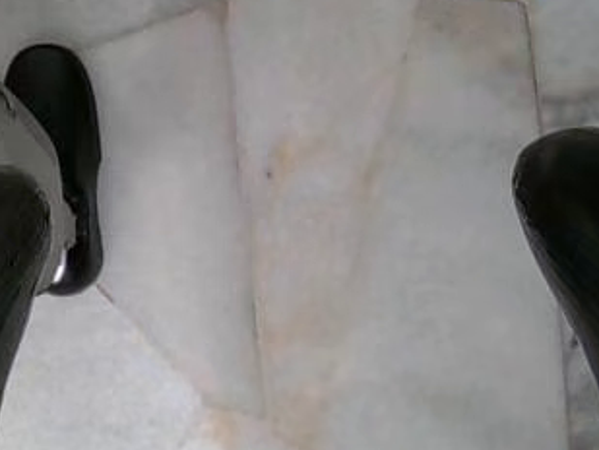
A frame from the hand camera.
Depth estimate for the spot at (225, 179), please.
0.621 m
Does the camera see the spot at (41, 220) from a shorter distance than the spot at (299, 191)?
Yes
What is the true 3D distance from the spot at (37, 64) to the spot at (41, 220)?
0.498 m
